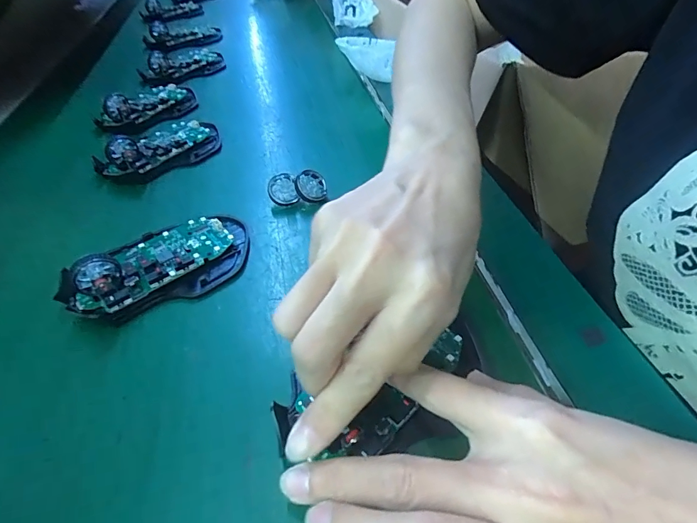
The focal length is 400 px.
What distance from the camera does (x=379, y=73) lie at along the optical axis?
471 millimetres

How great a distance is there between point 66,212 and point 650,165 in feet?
1.671

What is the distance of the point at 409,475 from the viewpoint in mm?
133

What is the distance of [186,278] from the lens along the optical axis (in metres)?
0.252

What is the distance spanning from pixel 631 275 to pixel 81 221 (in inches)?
19.81

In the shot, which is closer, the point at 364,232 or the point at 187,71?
the point at 364,232

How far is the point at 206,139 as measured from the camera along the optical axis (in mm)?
382

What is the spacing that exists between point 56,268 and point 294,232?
31.6cm

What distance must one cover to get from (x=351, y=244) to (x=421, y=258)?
0.026m

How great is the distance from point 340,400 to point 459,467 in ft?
0.152

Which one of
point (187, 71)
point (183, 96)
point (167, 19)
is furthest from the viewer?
point (167, 19)

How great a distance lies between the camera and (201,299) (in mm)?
248

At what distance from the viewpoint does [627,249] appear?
0.203 metres

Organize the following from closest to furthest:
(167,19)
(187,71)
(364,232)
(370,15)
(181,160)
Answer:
(364,232)
(181,160)
(187,71)
(370,15)
(167,19)

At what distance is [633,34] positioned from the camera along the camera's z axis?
22.3cm

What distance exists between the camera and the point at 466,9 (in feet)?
0.890

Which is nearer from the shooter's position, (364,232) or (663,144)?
(364,232)

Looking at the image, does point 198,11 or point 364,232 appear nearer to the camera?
point 364,232

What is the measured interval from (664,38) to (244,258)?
25.4cm

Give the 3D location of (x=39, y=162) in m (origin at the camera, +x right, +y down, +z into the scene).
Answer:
(-0.315, -0.101, 0.406)

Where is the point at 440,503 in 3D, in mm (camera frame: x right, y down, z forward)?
(29, 77, 127)

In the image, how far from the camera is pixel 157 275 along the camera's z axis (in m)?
0.241

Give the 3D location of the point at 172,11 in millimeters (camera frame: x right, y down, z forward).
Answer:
(-316, -450, 717)
